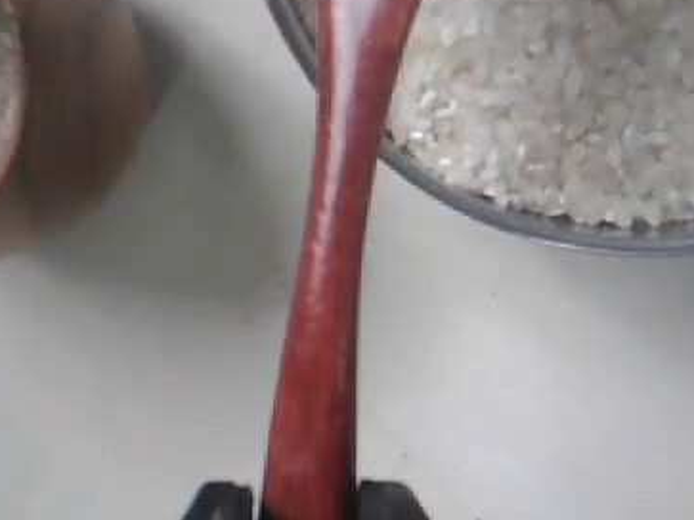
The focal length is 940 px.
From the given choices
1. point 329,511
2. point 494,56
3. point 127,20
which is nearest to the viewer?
point 329,511

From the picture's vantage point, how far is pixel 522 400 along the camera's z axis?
0.762ft

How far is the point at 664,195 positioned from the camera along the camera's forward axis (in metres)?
0.168

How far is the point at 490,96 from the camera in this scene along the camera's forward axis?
0.537 ft

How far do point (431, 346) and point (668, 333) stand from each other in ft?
0.184

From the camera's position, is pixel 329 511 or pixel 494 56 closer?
pixel 329 511

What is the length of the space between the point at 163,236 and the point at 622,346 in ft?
0.376

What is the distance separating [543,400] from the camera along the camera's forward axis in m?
0.232

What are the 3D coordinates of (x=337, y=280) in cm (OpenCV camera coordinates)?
(-0.1, 0.2, 10.5)

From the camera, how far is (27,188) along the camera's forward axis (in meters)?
0.160

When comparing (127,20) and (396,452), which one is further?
(396,452)

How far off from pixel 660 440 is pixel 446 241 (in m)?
0.072

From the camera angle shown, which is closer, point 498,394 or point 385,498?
point 385,498

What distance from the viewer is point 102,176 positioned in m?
0.193

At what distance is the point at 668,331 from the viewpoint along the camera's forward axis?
22.8 centimetres

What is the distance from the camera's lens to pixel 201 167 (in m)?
0.228

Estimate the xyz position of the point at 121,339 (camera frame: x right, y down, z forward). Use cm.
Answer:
(-5.7, 2.0, 23.5)

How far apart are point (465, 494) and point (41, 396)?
111 millimetres

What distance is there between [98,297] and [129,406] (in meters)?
0.029

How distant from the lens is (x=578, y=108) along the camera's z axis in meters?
0.164

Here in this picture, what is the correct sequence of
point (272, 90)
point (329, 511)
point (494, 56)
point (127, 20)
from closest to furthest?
point (329, 511), point (494, 56), point (127, 20), point (272, 90)

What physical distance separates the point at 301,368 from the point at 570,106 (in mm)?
83

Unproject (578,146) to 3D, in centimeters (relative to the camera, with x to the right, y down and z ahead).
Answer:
(4.0, -1.9, 16.5)
